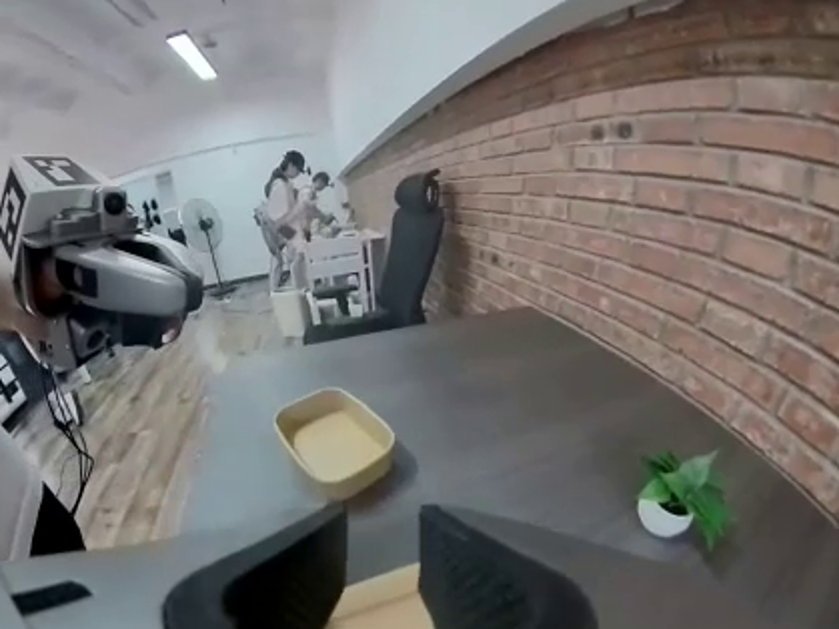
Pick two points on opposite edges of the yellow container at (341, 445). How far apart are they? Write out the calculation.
Real size ≈ 12.2 cm
Edge pixels: (299, 464), (372, 415)
Size in the image = √((372 - 299)² + (464 - 415)²) = 88 px
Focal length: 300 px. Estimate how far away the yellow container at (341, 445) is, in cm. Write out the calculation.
Depth = focal length · real size / size in the image = 300 · 12.2 / 88 = 41.6 cm
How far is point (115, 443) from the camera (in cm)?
146.0
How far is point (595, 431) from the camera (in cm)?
38.6
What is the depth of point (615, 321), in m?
0.558
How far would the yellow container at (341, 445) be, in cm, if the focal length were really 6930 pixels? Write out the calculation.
Depth = focal length · real size / size in the image = 6930 · 12.2 / 88 = 960.8 cm
